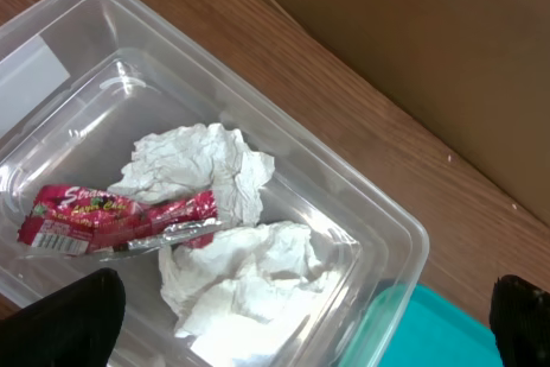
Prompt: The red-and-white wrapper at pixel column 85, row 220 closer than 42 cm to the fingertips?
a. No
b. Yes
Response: b

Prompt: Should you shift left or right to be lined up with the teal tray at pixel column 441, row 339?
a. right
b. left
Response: a

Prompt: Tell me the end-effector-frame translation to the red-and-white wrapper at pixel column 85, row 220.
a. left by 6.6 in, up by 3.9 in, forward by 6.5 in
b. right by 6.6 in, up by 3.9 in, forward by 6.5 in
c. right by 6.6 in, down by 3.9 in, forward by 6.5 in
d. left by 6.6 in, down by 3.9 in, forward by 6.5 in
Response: d

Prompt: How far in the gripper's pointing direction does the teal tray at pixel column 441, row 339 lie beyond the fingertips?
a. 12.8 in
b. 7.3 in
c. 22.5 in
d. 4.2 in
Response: b

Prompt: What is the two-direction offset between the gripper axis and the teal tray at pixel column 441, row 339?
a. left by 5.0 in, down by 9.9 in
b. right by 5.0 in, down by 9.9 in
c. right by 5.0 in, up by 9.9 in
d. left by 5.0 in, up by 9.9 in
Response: b

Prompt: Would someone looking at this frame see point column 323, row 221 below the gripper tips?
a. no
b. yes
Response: a

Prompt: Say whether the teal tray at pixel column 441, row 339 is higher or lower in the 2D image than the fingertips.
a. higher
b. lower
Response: b

